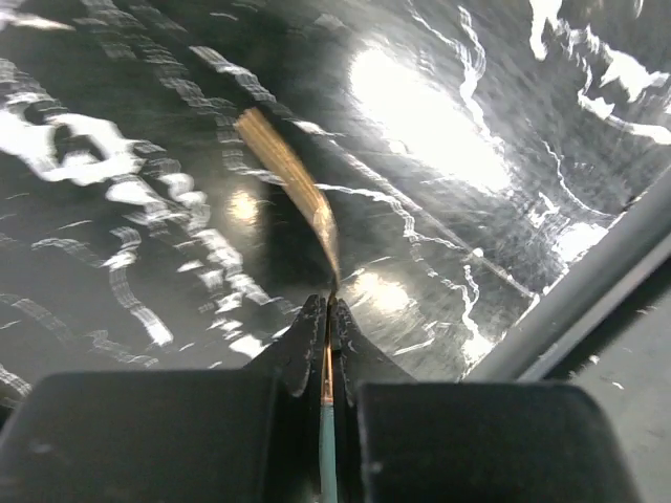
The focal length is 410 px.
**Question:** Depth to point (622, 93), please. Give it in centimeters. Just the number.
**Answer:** 14.0

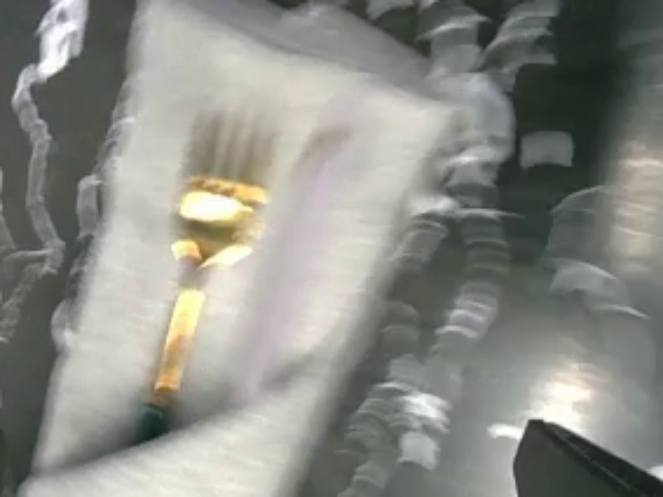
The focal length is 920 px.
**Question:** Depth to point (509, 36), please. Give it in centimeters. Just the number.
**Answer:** 29.3

